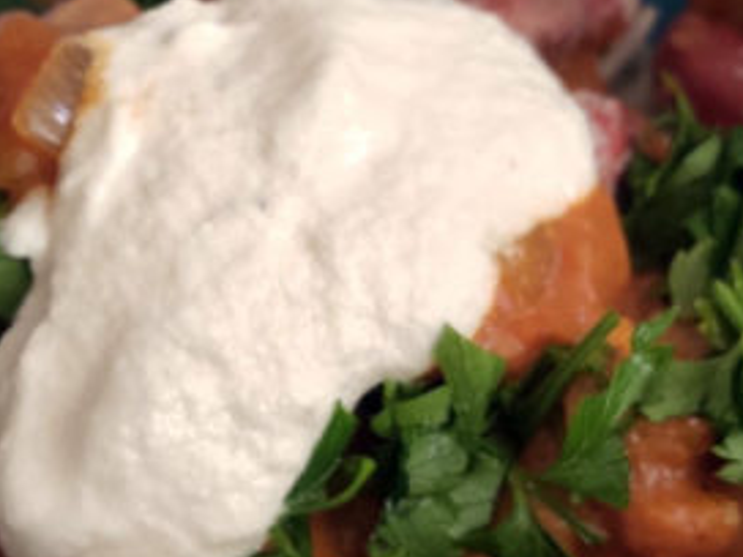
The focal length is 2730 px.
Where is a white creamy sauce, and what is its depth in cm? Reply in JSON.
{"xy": [252, 258], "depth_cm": 20.0}
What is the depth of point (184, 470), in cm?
19.7
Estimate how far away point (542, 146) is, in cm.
20.9
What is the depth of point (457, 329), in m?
0.202
